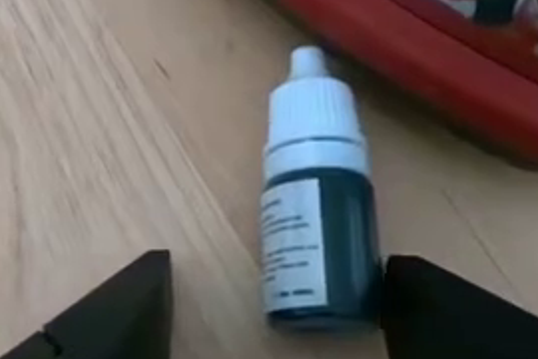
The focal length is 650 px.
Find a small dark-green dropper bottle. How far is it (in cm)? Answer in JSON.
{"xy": [319, 210], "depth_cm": 9.5}
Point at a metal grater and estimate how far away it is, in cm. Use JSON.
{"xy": [509, 22], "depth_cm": 8.9}
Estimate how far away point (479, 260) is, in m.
0.111
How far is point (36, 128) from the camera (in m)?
0.120
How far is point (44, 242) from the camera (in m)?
0.113
